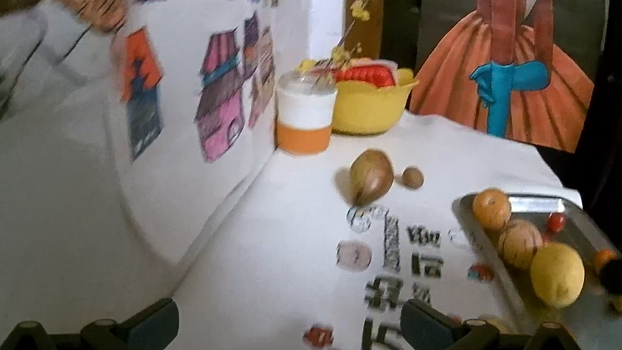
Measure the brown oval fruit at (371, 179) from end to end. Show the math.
Actual size ≈ 6.3 cm
Edge pixels: (369, 148), (373, 202)
Apparent size = √((373 - 369)² + (202 - 148)²) = 54 px
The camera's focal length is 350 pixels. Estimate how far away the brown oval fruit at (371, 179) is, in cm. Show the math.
Depth = focal length × actual size / apparent size = 350 × 6.3 / 54 = 40.8 cm
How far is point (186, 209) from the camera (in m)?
0.258
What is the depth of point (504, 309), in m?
0.259
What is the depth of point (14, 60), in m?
0.102
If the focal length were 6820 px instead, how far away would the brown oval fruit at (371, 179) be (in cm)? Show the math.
Depth = focal length × actual size / apparent size = 6820 × 6.3 / 54 = 795.7 cm
